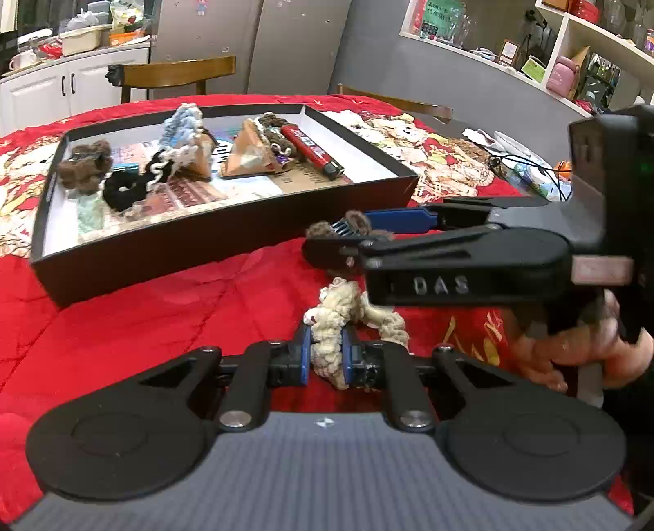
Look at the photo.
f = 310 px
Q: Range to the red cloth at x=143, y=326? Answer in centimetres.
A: 14.8
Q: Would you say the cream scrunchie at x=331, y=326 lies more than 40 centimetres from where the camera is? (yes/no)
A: no
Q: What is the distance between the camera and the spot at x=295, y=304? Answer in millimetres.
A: 187
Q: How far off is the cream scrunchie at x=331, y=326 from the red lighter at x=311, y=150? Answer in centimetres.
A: 21.1
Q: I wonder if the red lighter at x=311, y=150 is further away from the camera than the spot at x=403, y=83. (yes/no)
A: no
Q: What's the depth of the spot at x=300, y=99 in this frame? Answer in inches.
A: 21.4
